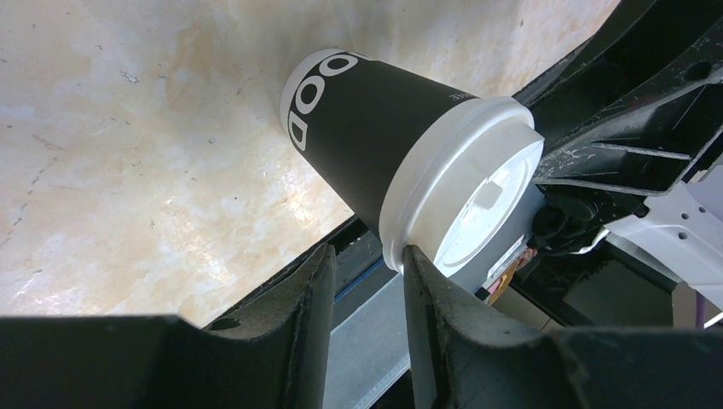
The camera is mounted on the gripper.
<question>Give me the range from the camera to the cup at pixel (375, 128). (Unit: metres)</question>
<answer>Approximately 0.150 metres.</answer>
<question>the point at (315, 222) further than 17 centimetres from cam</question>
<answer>yep</answer>
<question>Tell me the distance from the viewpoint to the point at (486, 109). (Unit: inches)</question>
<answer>The point at (486, 109) sits about 5.3 inches away.</answer>
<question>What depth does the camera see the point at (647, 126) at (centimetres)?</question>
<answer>The depth is 17.7 centimetres.</answer>
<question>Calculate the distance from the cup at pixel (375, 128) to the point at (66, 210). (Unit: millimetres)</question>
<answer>~137 millimetres</answer>
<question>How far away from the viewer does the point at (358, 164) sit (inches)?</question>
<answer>I'd estimate 6.0 inches.</answer>
